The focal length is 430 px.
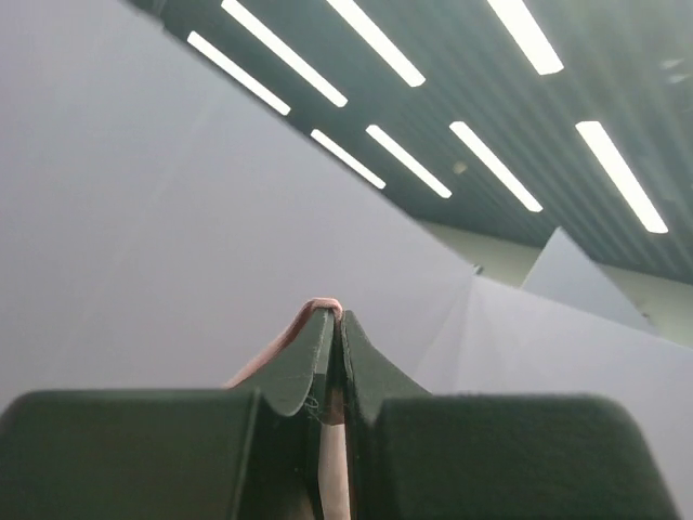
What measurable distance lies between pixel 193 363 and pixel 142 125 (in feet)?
1.525

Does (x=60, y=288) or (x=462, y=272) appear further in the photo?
(x=462, y=272)

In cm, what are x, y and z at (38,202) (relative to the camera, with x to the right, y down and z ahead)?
(-49.0, -10.1, 68.7)

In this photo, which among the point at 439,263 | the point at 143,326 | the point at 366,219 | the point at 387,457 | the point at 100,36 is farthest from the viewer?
the point at 439,263

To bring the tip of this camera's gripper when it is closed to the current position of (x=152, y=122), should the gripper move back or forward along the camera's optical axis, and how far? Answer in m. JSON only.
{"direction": "forward", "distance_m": 0.584}

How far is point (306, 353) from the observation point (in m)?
0.097

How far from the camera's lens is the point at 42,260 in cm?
70.9

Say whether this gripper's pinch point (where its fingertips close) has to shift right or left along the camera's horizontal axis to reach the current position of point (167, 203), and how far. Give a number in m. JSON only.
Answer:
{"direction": "left", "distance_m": 0.311}

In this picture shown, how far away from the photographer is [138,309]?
79.5cm

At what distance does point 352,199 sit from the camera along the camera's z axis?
0.946 meters

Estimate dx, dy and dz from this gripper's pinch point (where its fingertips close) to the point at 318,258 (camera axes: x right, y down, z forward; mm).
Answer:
(-41, -30, 789)

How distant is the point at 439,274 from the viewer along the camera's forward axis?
1119 mm

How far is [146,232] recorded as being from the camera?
771 millimetres

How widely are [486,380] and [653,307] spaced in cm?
290.9

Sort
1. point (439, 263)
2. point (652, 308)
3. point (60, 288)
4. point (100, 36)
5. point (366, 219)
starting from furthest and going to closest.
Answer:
1. point (652, 308)
2. point (439, 263)
3. point (366, 219)
4. point (60, 288)
5. point (100, 36)

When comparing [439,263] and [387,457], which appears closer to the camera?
[387,457]

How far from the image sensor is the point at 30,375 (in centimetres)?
73.9

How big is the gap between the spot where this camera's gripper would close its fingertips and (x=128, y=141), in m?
0.715

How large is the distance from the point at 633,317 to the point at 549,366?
805 mm

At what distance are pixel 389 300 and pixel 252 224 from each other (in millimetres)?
400

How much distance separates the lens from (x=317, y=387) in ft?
0.269

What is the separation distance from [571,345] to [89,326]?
1007mm

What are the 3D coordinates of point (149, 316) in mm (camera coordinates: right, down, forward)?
(-359, 101, 807)

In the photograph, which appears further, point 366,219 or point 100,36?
point 366,219

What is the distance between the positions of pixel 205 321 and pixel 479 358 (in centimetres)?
66.8

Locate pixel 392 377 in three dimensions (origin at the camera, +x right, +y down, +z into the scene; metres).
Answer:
(0.011, 0.023, 0.084)

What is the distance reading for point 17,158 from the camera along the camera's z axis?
66.1 centimetres
